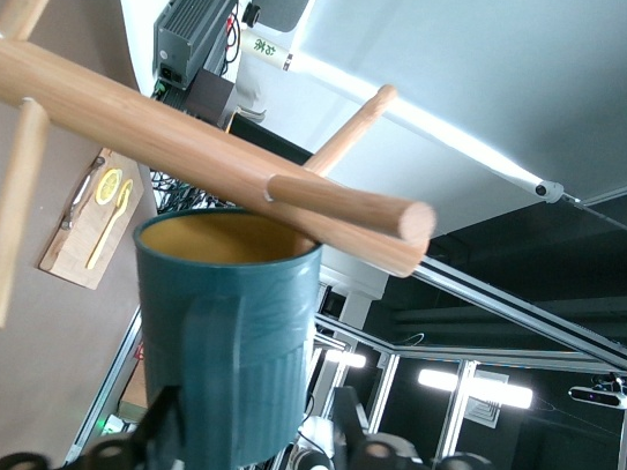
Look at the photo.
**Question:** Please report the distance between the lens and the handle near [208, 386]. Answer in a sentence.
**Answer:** In camera coordinates, the handle near [208, 386] has a depth of 14.9 cm.

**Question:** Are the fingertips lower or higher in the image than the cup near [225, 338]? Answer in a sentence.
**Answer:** In the image, the fingertips appear lower than the cup near [225, 338].

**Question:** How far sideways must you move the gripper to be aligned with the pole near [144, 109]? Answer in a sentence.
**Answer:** To be in line with the pole near [144, 109], the fingertips should slide 4.1 cm to the left.

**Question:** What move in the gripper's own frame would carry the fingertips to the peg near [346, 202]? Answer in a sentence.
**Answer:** Measured from the fingertips in the gripper frame, the peg near [346, 202] lies 2.9 cm to the right, 7.6 cm up and 2.0 cm back.

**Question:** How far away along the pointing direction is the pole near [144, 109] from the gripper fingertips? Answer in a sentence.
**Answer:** Looking down the gripper's axis, the fingertips are behind the pole near [144, 109] by 0.8 cm.

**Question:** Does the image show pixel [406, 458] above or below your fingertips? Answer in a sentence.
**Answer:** Pixel [406, 458] appears below the fingertips in the image.

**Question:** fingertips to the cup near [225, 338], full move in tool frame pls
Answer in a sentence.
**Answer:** The move that takes the tool tip to the cup near [225, 338], in its own frame, is 1.0 cm to the left, 3.0 cm up and 1.2 cm back.

